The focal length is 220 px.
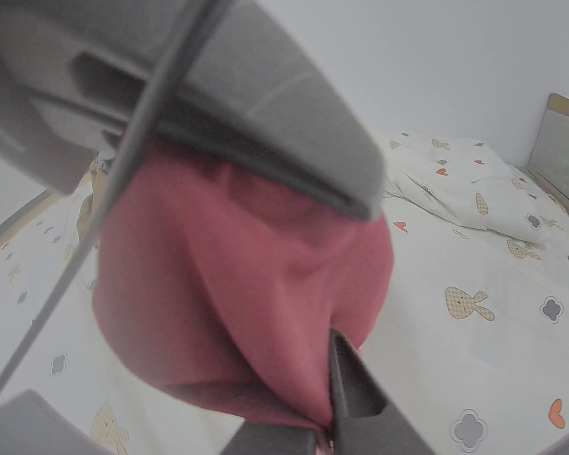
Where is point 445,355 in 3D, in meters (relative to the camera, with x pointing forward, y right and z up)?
(0.201, 0.194, -0.165)

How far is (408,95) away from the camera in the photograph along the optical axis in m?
0.760

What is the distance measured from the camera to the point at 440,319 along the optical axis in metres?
0.241

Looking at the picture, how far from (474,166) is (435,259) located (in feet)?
1.601

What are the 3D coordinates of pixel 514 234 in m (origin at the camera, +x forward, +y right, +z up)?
(0.314, 0.501, -0.020)

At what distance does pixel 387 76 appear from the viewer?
2.487ft

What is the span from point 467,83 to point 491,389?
1095 millimetres

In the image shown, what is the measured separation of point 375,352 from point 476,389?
13.9cm

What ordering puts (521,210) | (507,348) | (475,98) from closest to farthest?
(507,348) → (521,210) → (475,98)

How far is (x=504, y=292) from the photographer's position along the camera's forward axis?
241 millimetres

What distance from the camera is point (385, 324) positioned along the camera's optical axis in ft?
0.839

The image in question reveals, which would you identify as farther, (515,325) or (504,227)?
(504,227)

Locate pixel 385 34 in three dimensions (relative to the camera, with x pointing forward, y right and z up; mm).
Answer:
(662, 390, 832)

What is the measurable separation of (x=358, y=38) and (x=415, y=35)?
0.250m

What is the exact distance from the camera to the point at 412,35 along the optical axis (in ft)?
2.020

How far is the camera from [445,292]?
0.895 feet

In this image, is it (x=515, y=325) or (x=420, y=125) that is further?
(x=420, y=125)

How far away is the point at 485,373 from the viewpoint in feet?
0.541

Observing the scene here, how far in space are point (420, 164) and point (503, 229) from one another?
31.1 cm

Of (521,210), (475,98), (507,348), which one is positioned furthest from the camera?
(475,98)

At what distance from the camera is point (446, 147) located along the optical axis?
2.312 ft

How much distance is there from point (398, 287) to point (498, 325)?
0.557ft

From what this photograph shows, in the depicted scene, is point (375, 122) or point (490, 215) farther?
point (375, 122)
